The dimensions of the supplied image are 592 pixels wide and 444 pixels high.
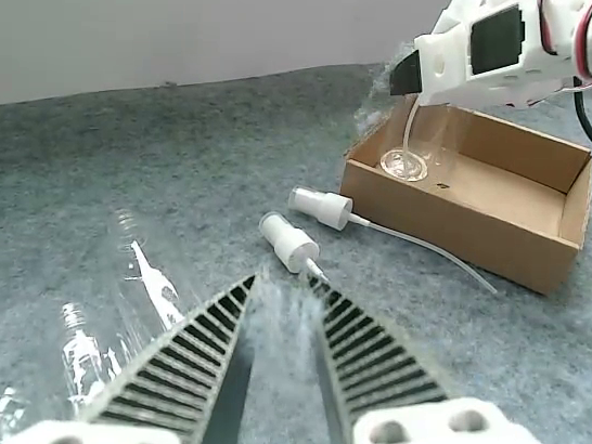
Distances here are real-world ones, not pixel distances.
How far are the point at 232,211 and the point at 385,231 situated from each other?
0.108 meters

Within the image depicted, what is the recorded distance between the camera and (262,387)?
236 millimetres

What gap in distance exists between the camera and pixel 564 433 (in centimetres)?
24.1

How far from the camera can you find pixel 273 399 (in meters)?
0.232

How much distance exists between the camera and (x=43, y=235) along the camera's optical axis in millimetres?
294

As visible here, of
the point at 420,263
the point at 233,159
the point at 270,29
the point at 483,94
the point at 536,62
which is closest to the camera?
the point at 536,62

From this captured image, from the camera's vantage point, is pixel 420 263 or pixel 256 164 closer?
pixel 420 263

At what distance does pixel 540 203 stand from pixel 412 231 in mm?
140

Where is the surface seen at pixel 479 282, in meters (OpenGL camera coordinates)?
(0.118, -0.039, -0.318)

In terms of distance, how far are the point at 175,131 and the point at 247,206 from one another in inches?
4.56

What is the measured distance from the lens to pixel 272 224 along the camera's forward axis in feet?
1.015

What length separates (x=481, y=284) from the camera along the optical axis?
31.7cm

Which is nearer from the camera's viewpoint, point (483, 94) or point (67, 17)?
point (483, 94)

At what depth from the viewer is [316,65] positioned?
0.555 m

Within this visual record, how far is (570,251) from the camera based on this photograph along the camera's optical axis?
0.948 ft

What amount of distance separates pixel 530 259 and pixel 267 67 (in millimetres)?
339

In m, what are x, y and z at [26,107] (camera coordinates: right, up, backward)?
(-0.227, 0.096, -0.408)

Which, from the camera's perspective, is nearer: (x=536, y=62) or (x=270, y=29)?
(x=536, y=62)

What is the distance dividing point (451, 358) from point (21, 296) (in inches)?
9.08

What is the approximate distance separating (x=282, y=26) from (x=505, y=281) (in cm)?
33.6

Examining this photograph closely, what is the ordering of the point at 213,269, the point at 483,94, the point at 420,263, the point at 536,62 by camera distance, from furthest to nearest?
1. the point at 420,263
2. the point at 213,269
3. the point at 483,94
4. the point at 536,62

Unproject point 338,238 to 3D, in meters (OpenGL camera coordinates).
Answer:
(0.029, -0.011, -0.333)

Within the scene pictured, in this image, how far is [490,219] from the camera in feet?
0.991
